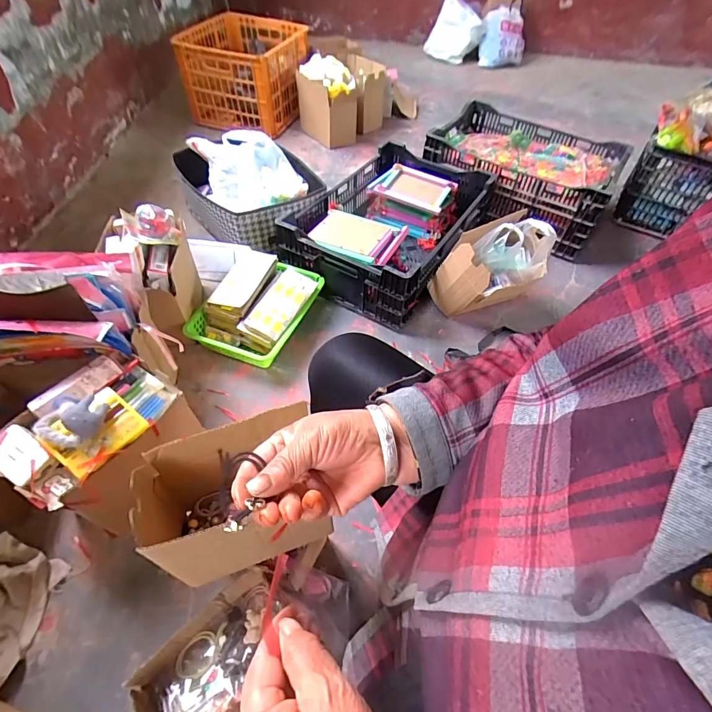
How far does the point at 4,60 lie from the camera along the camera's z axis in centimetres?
127.1

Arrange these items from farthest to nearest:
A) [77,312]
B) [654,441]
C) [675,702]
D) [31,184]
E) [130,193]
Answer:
[130,193] > [31,184] > [77,312] > [654,441] > [675,702]

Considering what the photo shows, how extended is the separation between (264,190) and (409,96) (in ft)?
4.106

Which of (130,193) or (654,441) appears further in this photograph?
(130,193)

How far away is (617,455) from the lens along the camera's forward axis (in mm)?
167

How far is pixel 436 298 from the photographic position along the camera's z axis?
1.116 meters

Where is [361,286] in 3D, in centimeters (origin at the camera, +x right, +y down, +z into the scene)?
(1.7, -18.2, 104.6)

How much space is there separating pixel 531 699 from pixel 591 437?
11.4cm

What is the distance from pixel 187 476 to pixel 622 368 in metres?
0.486

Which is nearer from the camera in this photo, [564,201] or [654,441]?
[654,441]

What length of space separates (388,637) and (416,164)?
1.376 metres

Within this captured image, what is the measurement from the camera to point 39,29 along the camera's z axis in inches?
56.14

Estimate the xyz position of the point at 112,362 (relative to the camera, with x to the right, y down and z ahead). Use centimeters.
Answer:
(-40.0, 1.1, 66.5)

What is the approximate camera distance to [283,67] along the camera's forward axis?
194.1cm

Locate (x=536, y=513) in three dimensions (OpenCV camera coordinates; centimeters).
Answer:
(9.2, 8.0, 19.3)

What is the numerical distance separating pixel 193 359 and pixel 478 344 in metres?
0.740

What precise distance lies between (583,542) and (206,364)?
0.980 m

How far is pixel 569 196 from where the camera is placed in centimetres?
119.1

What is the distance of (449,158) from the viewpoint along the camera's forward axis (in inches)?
51.61

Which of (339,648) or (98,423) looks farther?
(98,423)

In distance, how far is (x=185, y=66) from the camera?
1889 millimetres

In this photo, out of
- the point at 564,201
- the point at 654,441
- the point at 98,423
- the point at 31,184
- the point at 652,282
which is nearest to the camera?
the point at 654,441

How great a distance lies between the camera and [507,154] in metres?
1.353
